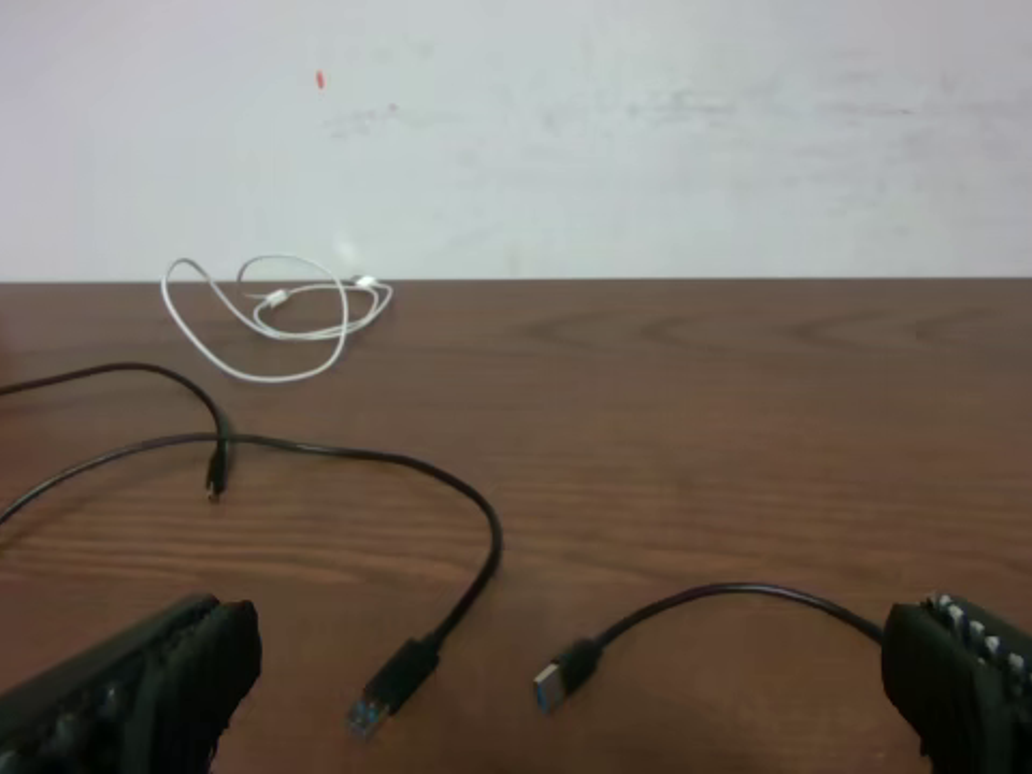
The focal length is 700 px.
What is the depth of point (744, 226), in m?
0.590
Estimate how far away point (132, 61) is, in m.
0.531
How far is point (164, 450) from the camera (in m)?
0.408
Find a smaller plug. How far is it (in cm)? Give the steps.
Position in the image: (568, 669)
Opposite edges: (538, 699), (597, 645)
Span in the image = sqrt((597 - 538)**2 + (699 - 645)**2) = 80 px
True span ~ 3.2 cm
Depth = focal length * true span / span in the image = 700 * 3.2 / 80 = 28.0 cm
